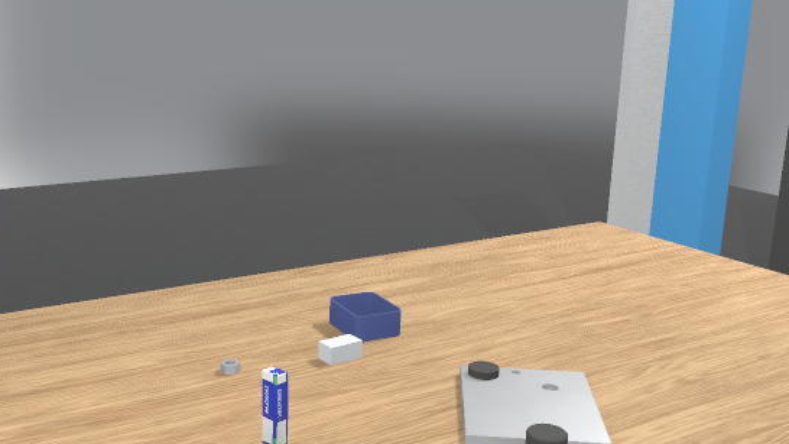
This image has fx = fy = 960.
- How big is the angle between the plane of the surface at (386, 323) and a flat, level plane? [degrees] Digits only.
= 90
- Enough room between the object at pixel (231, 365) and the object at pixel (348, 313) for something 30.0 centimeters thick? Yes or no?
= No.
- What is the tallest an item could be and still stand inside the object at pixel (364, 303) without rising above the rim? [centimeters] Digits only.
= 3.0
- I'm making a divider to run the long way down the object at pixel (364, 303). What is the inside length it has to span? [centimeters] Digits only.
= 7.9
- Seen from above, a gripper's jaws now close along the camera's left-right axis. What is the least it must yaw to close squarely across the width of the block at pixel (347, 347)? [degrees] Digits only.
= 50
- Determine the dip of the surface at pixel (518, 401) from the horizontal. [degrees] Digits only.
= 0
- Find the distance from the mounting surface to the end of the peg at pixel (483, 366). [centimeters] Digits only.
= 0.8
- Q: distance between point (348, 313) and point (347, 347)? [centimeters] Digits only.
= 7.9
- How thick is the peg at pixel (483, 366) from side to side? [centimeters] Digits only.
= 3.3
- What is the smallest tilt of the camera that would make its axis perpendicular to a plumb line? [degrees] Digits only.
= 14
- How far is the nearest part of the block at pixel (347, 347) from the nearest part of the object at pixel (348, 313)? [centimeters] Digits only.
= 3.2
